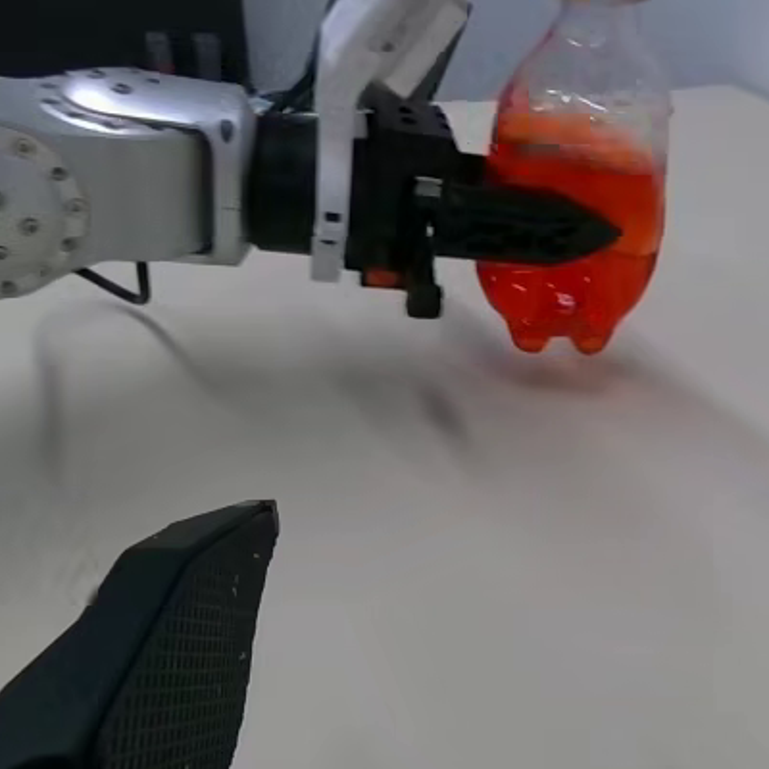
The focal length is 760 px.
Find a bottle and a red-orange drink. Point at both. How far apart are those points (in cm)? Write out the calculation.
Bottle: pixel (585, 110), depth: about 29.6 cm
Red-orange drink: pixel (579, 158), depth: about 29.8 cm
Offset across the image: about 1.8 cm
Depth offset = 29.8 - 29.6 = 0.2 cm
Straight-line distance = sqrt(offset across the image^2 + depth offset^2) = sqrt(1.8^2 + 0.2^2) = 1.8 cm
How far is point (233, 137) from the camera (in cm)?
26.8
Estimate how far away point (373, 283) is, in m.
0.306
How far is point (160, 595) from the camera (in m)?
0.070
